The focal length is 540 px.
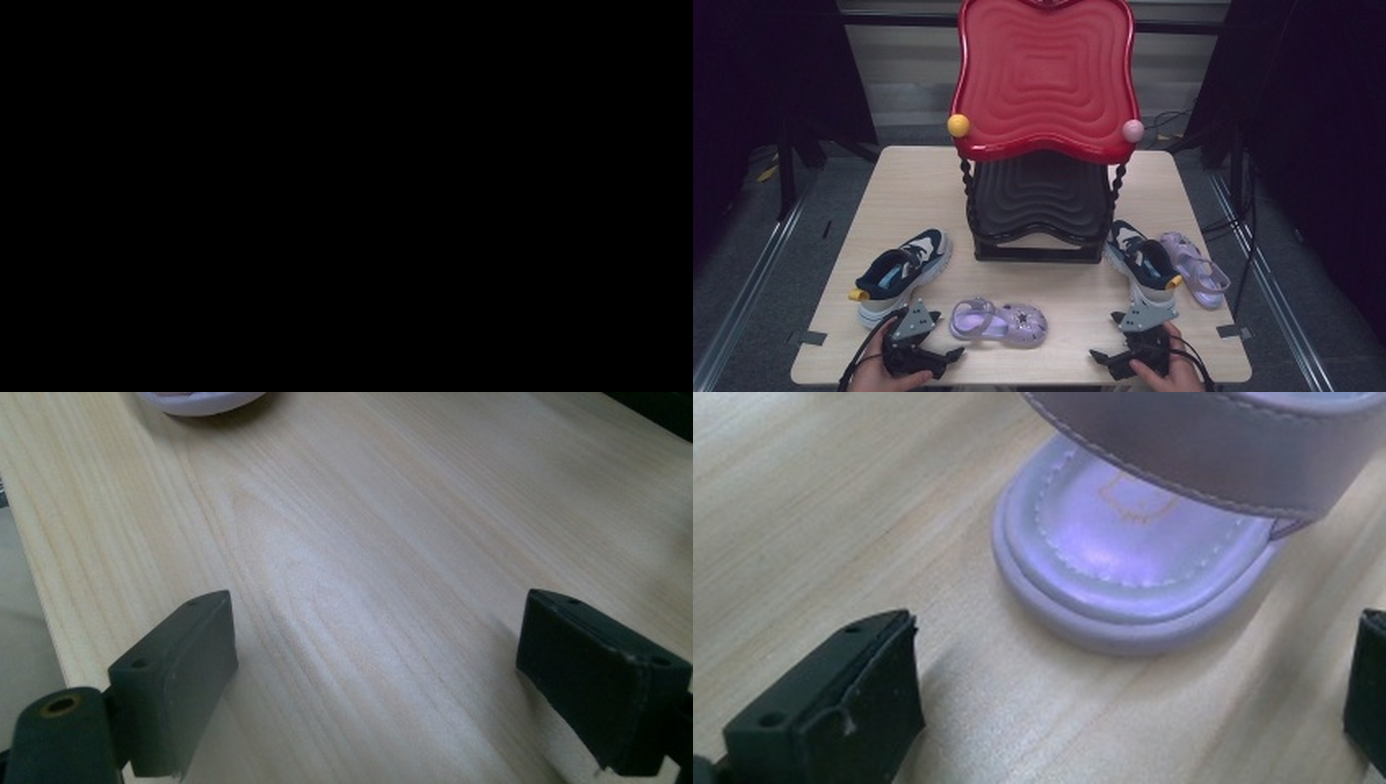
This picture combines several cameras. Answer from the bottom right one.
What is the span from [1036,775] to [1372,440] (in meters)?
0.076

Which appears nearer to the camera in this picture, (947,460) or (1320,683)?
(1320,683)

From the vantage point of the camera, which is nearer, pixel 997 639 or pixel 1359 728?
pixel 1359 728

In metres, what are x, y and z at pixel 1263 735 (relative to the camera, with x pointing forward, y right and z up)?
(0.097, 0.042, -0.028)

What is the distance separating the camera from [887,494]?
0.431 feet

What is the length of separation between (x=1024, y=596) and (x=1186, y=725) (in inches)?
1.57

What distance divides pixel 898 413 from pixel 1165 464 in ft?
0.325

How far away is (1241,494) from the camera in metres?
0.069

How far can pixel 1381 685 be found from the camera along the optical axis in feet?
0.250

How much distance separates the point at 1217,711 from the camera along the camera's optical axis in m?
0.100

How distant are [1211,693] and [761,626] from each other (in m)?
0.093

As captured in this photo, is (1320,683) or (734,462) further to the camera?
(734,462)

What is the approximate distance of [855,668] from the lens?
0.239ft

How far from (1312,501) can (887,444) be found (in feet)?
0.342

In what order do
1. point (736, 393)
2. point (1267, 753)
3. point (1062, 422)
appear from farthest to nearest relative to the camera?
point (736, 393) > point (1267, 753) > point (1062, 422)

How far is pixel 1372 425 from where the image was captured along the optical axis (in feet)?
0.226

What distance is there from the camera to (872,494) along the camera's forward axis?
13.2cm

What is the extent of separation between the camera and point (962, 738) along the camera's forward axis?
0.101 m

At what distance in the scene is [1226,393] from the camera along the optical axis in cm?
5.9

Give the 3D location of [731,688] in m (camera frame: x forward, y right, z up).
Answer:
(0.109, -0.060, -0.020)

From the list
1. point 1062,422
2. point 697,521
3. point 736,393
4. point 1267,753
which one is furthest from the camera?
point 736,393

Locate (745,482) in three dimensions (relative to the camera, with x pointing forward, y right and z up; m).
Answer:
(0.136, -0.070, 0.025)
